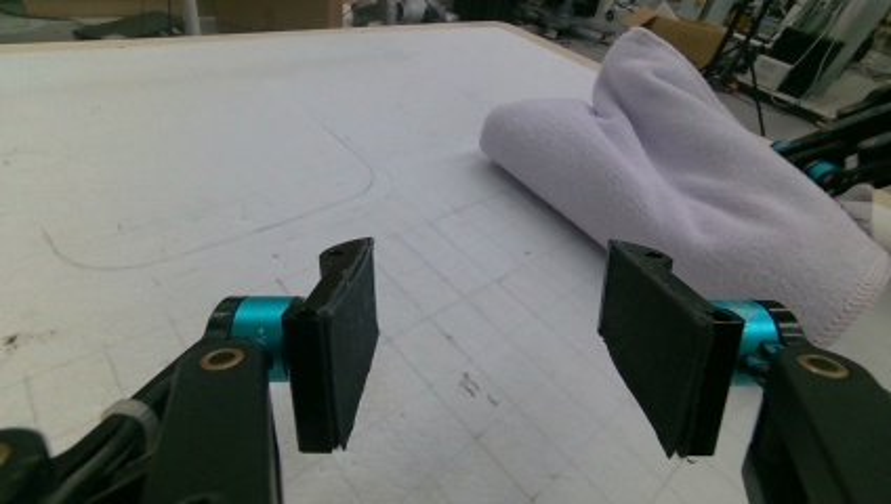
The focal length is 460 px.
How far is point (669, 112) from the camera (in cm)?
24.9
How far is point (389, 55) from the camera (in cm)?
40.2
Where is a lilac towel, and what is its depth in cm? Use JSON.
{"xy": [644, 162], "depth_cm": 23.9}
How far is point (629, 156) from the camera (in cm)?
23.8
